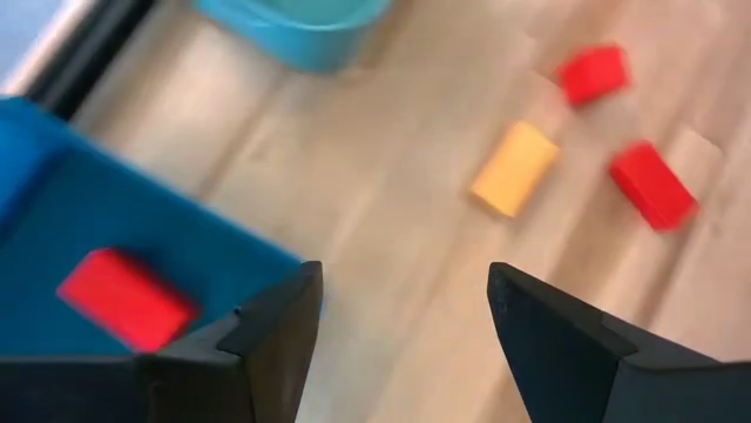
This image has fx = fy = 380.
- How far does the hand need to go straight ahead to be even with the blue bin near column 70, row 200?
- 11.9 centimetres
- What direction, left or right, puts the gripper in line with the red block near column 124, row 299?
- Left
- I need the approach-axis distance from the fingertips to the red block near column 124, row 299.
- 7.4 centimetres
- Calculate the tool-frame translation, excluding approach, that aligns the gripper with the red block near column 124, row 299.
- 14.4 centimetres to the left, 5.4 centimetres down
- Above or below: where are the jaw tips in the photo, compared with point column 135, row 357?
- Above
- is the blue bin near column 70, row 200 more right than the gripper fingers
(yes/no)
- No
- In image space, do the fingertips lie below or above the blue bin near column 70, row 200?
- Below
